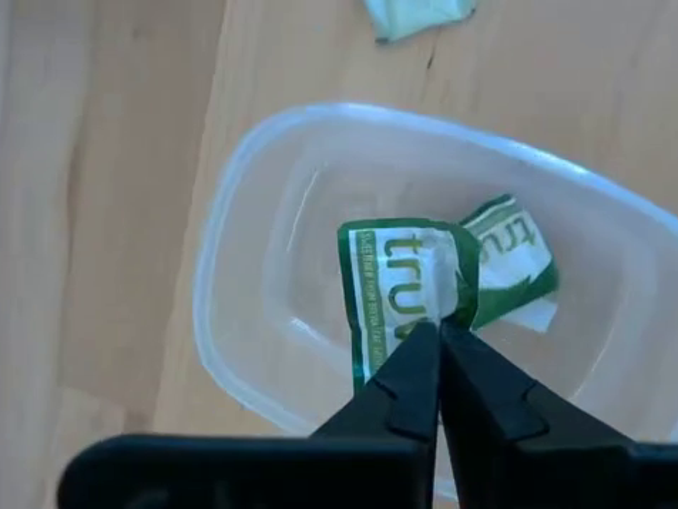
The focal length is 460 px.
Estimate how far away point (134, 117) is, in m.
0.173
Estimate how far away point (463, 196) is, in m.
0.164
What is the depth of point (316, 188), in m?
0.170
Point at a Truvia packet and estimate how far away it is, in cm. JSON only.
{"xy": [408, 257], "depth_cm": 11.4}
